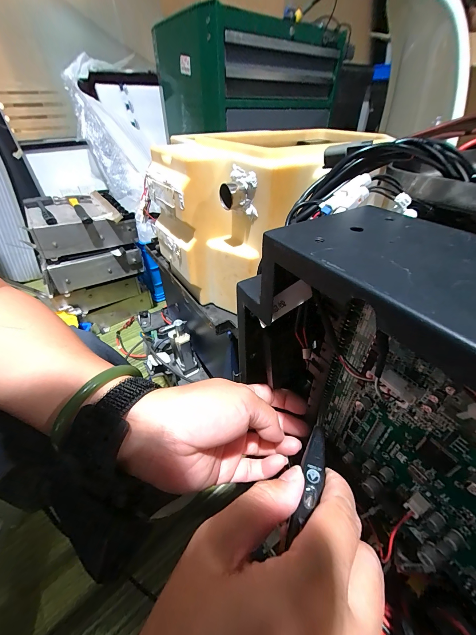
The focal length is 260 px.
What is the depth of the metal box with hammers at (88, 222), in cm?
80.5
